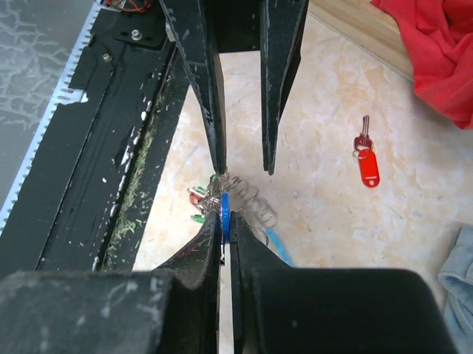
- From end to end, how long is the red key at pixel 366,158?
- 4.8 cm.
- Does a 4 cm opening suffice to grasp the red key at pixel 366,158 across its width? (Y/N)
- Y.
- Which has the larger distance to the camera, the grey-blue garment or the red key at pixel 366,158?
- The red key.
